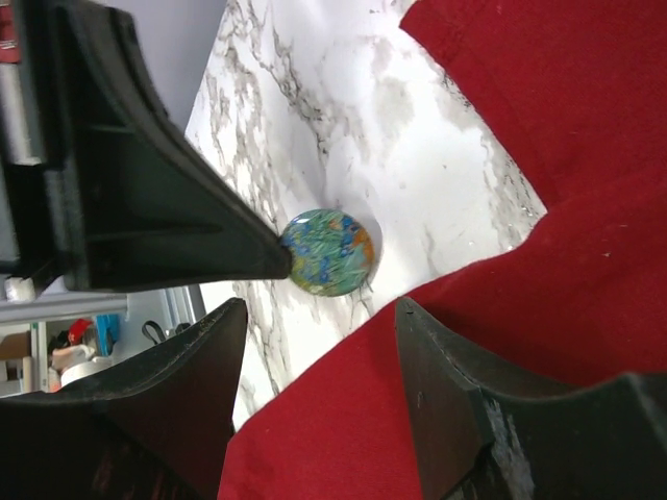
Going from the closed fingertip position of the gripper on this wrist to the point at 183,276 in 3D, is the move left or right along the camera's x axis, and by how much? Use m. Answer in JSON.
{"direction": "left", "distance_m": 0.057}

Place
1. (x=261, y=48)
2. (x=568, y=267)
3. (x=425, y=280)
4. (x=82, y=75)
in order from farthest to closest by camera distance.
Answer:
(x=261, y=48)
(x=425, y=280)
(x=82, y=75)
(x=568, y=267)

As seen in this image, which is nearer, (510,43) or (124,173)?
(510,43)

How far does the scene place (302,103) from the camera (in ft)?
0.755

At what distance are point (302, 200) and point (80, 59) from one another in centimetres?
12.6

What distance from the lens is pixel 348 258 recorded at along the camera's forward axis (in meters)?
0.181

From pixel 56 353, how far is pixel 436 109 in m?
2.059

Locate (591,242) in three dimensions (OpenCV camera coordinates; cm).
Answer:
(6.5, -0.3, 10.3)

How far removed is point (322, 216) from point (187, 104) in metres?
0.297

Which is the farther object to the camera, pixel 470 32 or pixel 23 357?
pixel 23 357

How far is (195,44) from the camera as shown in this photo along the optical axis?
36.1cm

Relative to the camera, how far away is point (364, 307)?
19.6 centimetres

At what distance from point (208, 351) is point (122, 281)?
0.077 metres

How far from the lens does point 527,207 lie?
0.423ft

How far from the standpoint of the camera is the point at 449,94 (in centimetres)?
15.1

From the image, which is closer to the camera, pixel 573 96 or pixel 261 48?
pixel 573 96

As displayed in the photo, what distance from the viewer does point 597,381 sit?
0.112 meters

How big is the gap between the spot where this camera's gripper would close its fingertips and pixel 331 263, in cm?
3.6

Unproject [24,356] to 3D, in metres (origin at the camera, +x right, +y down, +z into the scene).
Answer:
(-1.352, 0.453, 1.752)

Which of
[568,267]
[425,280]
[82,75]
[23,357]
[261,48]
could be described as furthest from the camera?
[23,357]

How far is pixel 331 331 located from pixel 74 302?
0.574 m

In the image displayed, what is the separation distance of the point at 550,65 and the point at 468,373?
0.093 m

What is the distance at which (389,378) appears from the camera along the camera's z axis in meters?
0.179

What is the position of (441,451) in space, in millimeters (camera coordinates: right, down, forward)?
(22, 42, 86)

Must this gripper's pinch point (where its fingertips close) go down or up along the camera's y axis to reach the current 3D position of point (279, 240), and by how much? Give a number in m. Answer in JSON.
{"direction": "up", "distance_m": 0.025}

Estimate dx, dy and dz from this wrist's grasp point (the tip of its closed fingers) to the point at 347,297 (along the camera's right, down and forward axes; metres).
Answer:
(0.012, 0.003, 0.056)

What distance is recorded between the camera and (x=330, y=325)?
0.716ft
